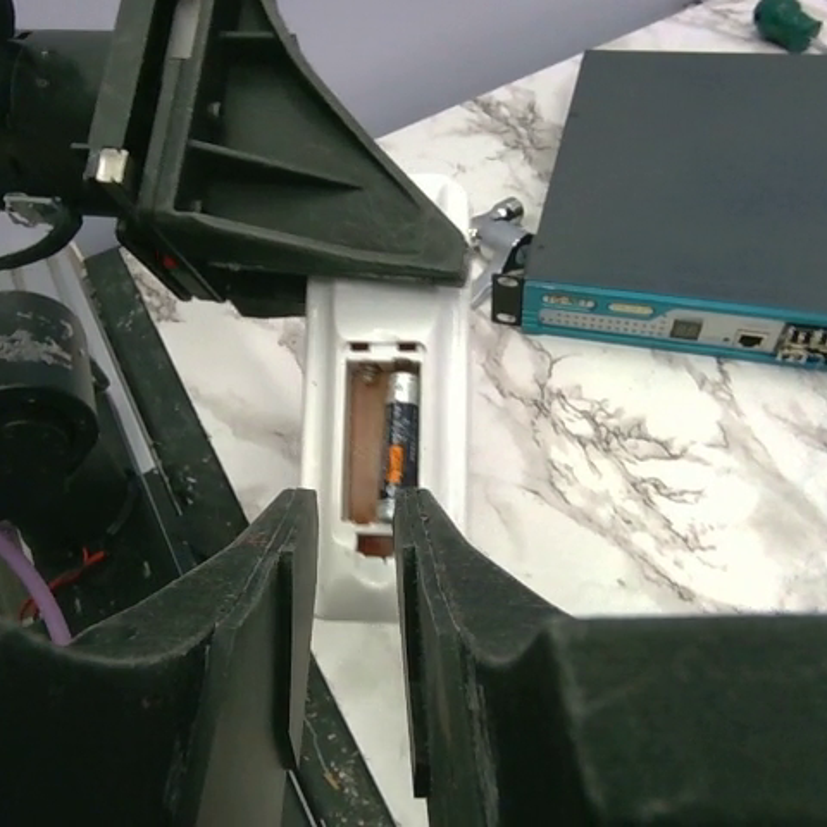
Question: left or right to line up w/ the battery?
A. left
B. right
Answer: B.

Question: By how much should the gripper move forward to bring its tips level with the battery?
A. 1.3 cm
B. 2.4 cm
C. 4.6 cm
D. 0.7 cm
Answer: C.

